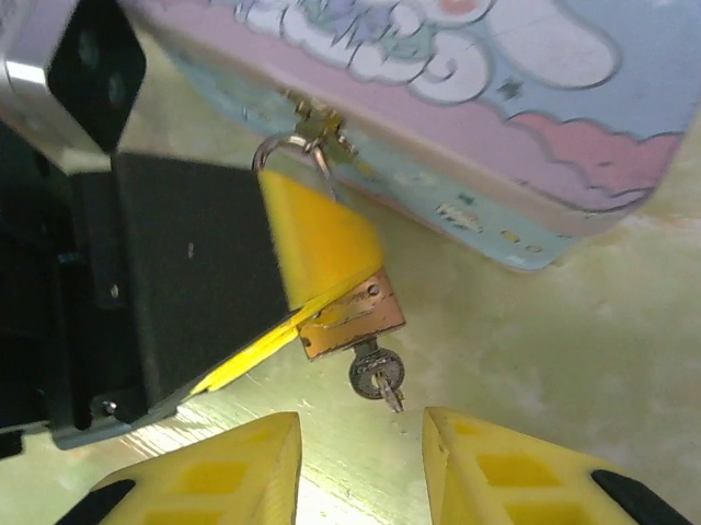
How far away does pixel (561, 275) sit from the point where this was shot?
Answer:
6.5 inches
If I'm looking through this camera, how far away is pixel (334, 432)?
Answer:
6.6 inches
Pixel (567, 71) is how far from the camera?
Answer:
4.1 inches
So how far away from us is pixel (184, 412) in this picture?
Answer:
7.0 inches
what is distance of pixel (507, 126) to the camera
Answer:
4.2 inches
